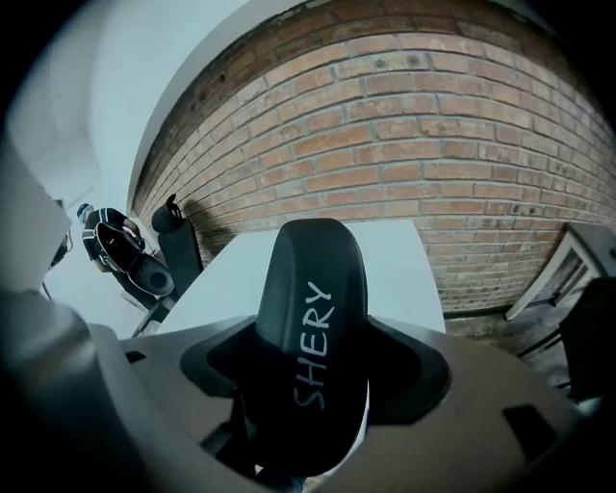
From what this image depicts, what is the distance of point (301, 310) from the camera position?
3.21 inches

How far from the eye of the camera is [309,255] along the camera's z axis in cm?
9.4

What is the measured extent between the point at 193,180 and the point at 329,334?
904 millimetres

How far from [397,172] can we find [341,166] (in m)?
0.164

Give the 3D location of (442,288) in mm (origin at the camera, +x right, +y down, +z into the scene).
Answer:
(666, 208, 560)

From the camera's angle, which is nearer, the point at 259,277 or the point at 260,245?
the point at 259,277

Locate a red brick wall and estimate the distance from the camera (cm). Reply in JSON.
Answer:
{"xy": [405, 145], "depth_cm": 30.0}

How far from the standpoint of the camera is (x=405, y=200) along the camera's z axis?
39.5cm

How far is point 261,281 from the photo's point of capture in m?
0.432

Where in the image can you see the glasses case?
(310, 288)

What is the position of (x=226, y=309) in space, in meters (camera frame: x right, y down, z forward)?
(-0.240, 0.185, 0.376)

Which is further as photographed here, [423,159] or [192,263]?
[192,263]

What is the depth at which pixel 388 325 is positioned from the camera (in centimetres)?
8.0

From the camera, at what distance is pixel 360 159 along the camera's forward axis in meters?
0.367

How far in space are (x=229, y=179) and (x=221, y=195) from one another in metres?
0.116

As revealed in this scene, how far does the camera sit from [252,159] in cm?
46.2

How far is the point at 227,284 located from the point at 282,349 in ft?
1.554

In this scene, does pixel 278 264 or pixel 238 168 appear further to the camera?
pixel 238 168

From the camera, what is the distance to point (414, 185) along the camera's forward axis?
0.357 meters
